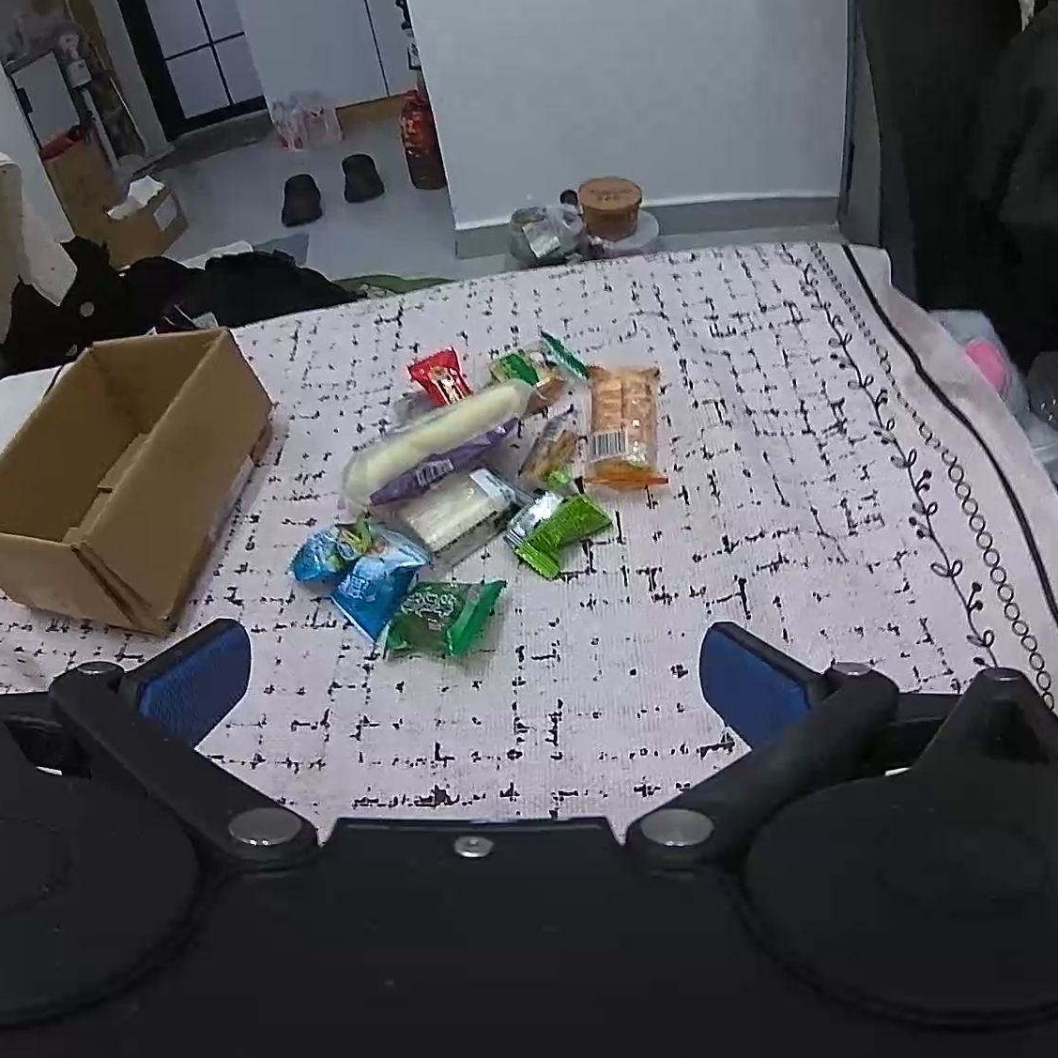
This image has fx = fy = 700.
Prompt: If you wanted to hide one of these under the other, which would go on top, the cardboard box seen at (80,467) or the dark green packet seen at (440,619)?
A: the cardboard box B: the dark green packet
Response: A: the cardboard box

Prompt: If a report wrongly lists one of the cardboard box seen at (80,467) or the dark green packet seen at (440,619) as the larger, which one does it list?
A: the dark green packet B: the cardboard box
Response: A: the dark green packet

